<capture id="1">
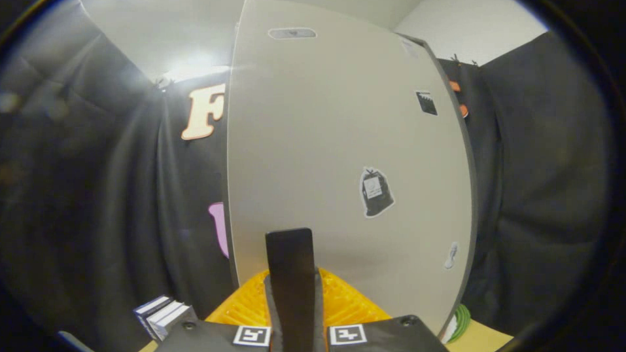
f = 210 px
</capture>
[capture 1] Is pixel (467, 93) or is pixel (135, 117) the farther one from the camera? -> pixel (467, 93)
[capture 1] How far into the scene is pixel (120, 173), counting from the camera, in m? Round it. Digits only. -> 0.56
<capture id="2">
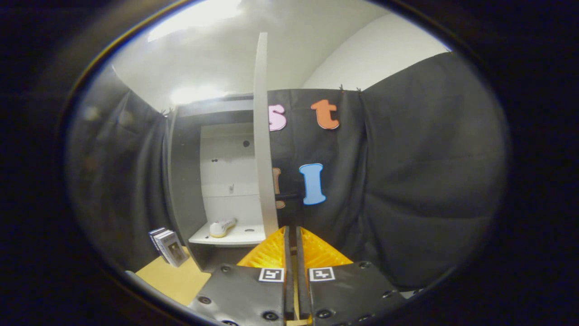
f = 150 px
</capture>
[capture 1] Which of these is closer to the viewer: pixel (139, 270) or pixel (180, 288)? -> pixel (139, 270)
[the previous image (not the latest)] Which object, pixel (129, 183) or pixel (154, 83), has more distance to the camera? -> pixel (154, 83)
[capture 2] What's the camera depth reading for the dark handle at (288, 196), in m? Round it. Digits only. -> 0.90
